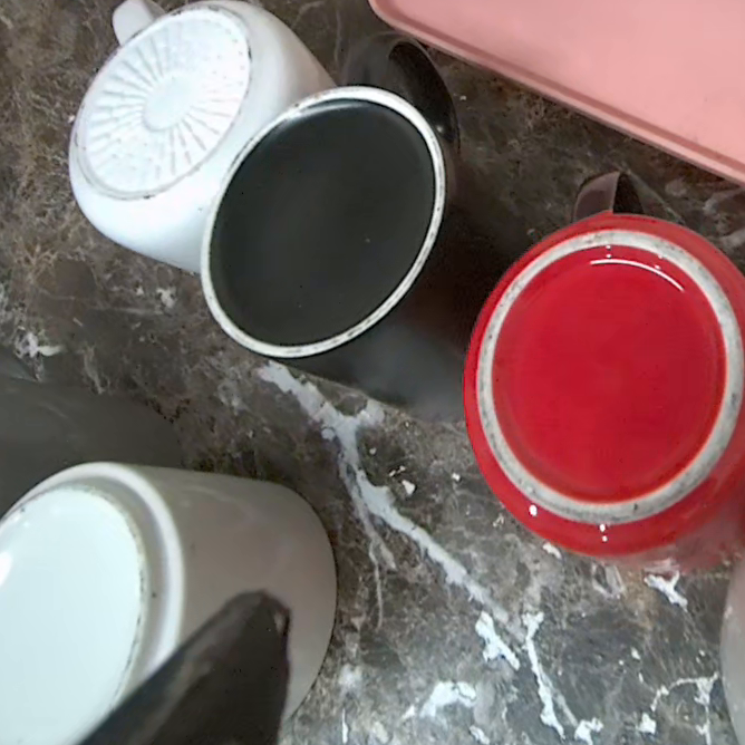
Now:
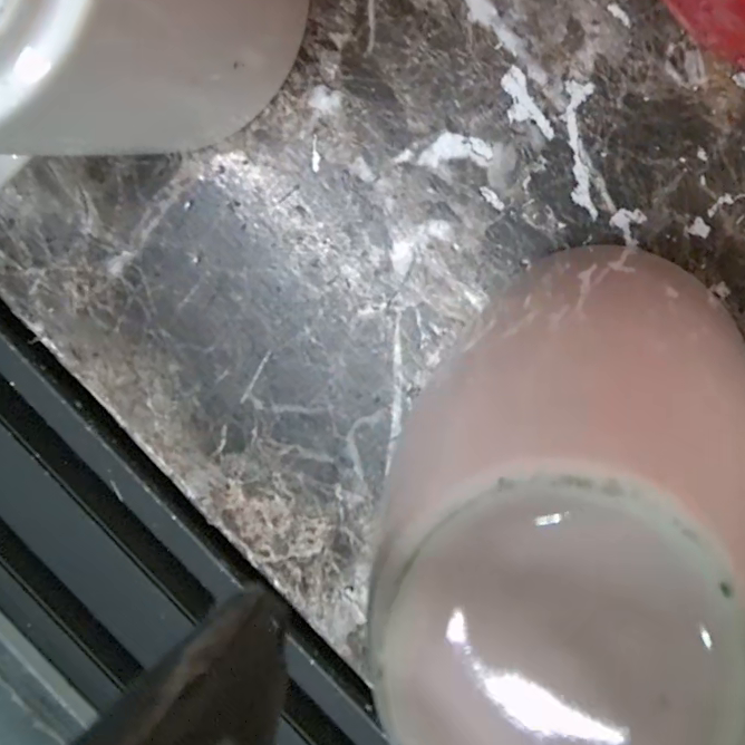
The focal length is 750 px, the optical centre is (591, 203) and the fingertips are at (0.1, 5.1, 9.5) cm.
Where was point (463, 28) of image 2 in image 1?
[444, 590]
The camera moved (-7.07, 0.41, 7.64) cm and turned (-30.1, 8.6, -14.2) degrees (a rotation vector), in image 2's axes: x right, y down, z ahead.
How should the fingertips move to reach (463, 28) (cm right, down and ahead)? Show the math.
Same point in image 1: (444, 590)
Lens distortion: small
With the camera's turn undone = (444, 590) rotated by (30.1, -8.6, 14.2) degrees = (304, 119)
Parallax in x = 304 - 463 = -159 px
Pixels from centre = 304 - 591 = -287 px
Depth = (focal length * move right - pixels from centre * move ahead) / parallax = (750 * (-7.07) - (-287) * 7.64) / (-159) = (-5302.5 - (-2192.68)) / (-159) = -3109.82 / (-159) = 19.6 cm
Right of the camera ≈ -3.4 cm
Down from the camera ≈ -4.3 cm
Offset = (right, down, depth) - fingertips = (-3.4, -4.3, 19.6) - (0.1, 5.1, 9.5) = (-3.5, -9.4, 10.1) cm
Between the fingers? no
